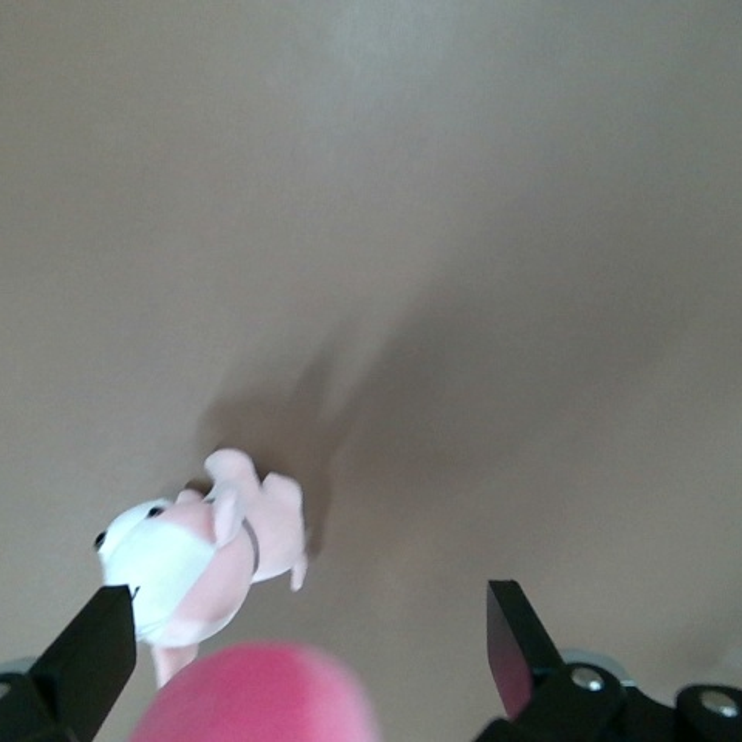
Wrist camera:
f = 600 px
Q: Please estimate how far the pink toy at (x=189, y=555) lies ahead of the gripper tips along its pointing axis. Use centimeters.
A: about 24.4 centimeters
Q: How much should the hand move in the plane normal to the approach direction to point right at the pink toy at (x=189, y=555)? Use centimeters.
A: 9.9 centimeters left / 9.6 centimeters down
